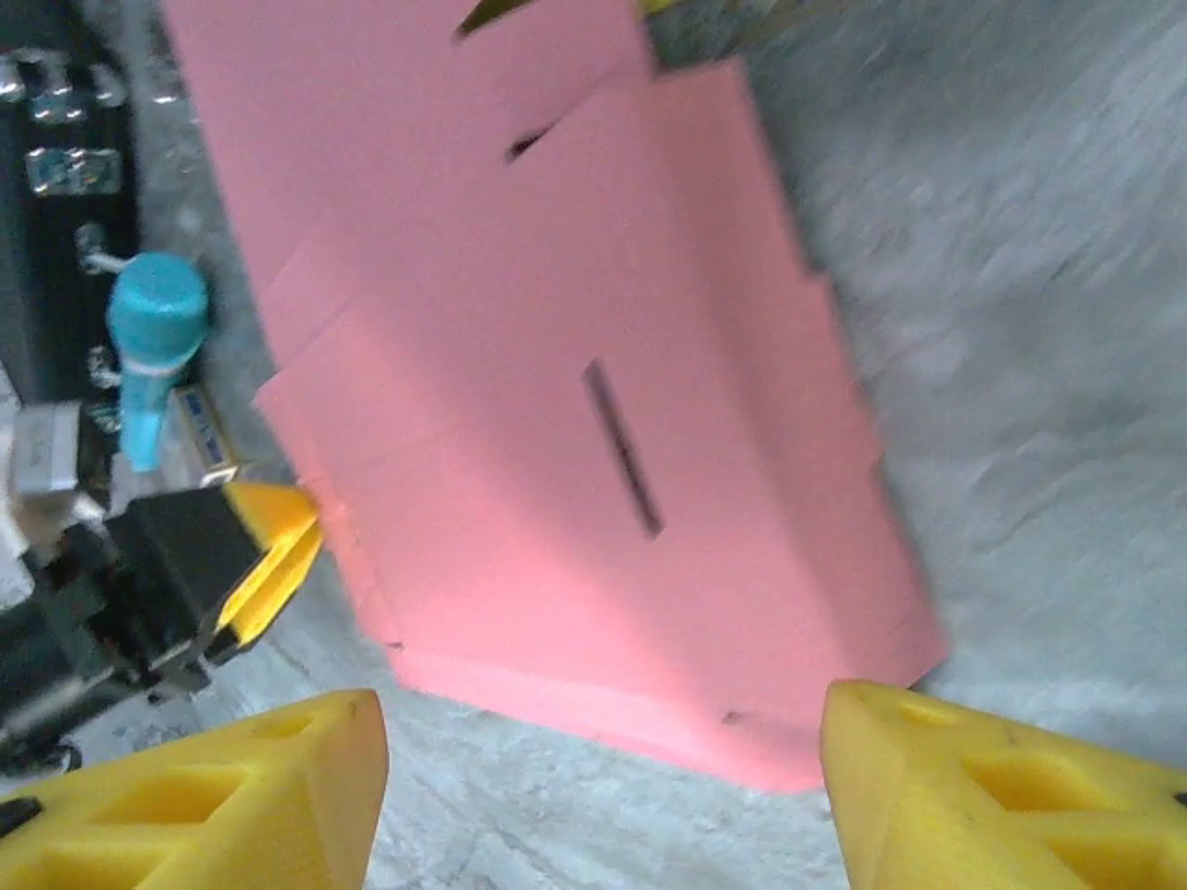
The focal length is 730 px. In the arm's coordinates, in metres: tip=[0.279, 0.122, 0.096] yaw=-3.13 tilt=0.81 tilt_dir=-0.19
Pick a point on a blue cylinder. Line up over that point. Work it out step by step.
Blue cylinder: at (158, 314)
Where the gripper would land: (864, 548)
Error right in the image ≈ -0.362 m
Error up in the image ≈ 0.024 m
Image right, in the arm's axes = (cos(yaw), sin(yaw)) = (cos(-3.13), sin(-3.13)) = (-1.000, -0.012)
Image up, in the arm's axes = (-sin(yaw), cos(yaw)) = (0.012, -1.000)
Move = error right × image right + error up × image up = -0.362 × (-1.000, -0.012) + 0.024 × (0.012, -1.000) = (0.362, -0.020) m
Target = tip + move = (0.279, 0.122) + (0.362, -0.020) = (0.641, 0.102) m
Distance to move = √(0.362² + (-0.020)²) = 0.363 m
Lined up before the move (within 0.02 m)? 0.363 ≥ 0.02, so no
